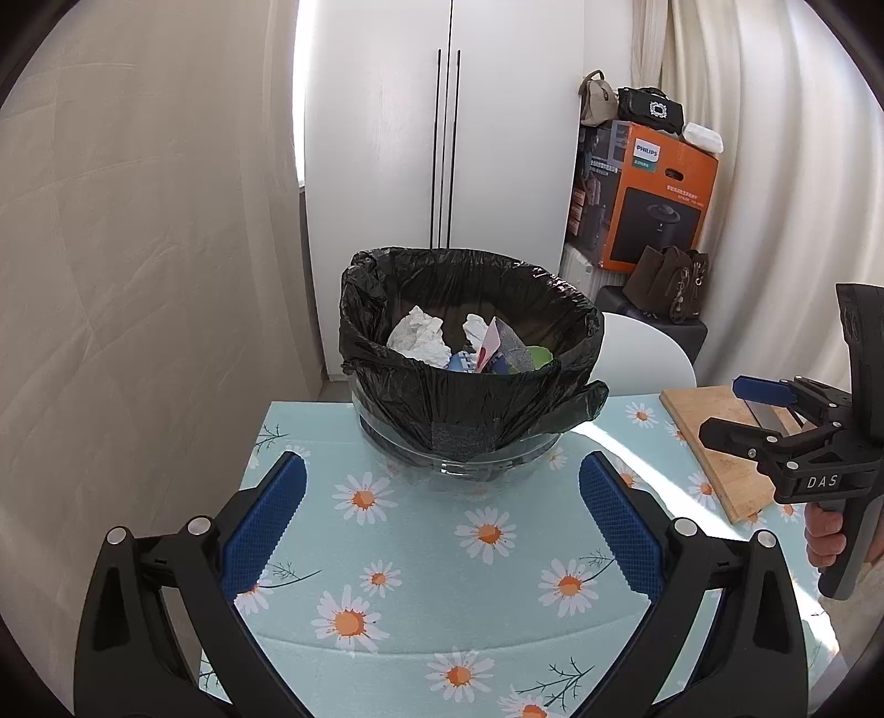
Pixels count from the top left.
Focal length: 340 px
Which item needs only a narrow doorway for the arm to carry it through, the orange box at pixel <646, 185> or the black trash bag at pixel <452, 415>?
the black trash bag
Which border of the frame, left or right, lies furthest from the orange box at pixel <646, 185>?
left
A tally swapped the sizes of the two items. Which item, the orange box at pixel <646, 185> or the black trash bag at pixel <452, 415>, did it record as the large one?
the black trash bag
